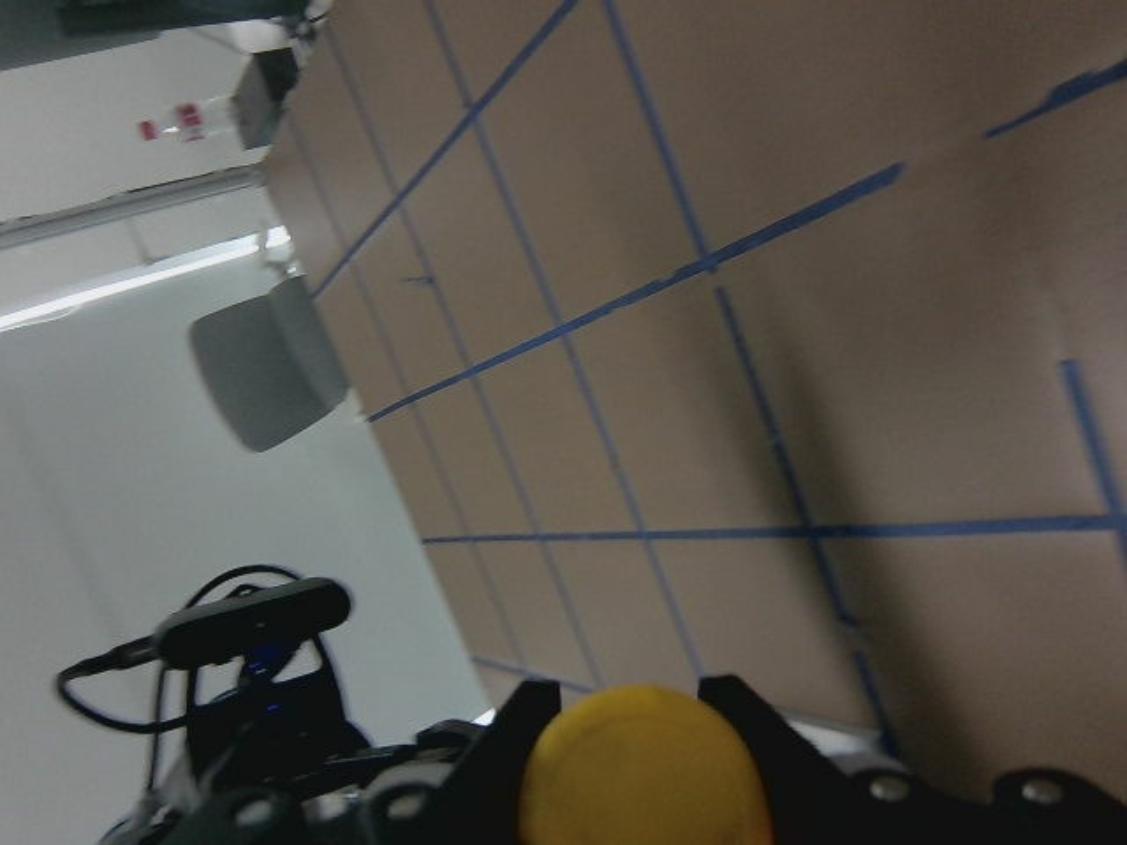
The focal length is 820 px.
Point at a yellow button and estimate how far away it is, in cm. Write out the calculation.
Position in the image: (640, 764)
Opposite edges: (529, 765), (754, 765)
Span in the image = 754 - 529 = 225 px
True span ≈ 3.5 cm
Distance = focal length * true span / span in the image = 820 * 3.5 / 225 = 12.8 cm
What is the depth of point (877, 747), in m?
0.716
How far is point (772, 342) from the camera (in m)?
0.638
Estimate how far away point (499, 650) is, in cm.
139.7
